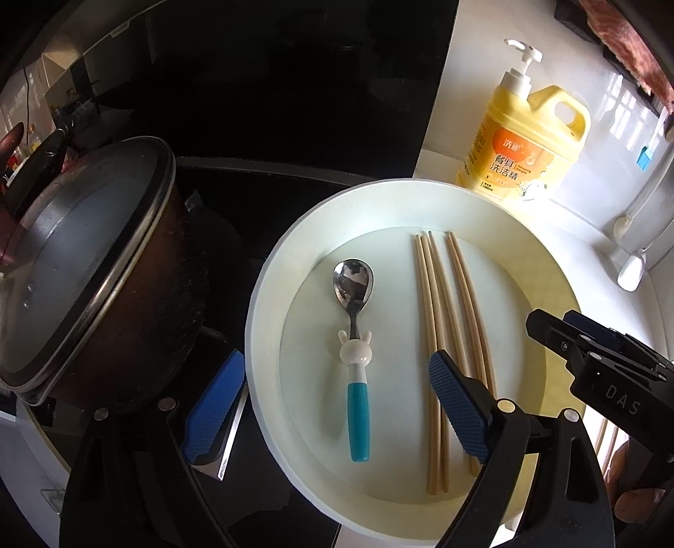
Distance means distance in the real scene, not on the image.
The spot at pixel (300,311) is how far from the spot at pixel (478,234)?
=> 198 mm
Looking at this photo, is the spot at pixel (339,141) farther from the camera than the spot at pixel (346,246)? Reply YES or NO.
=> YES
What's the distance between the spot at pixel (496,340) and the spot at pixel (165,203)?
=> 266 mm
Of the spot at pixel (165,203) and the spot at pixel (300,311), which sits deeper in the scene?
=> the spot at pixel (300,311)
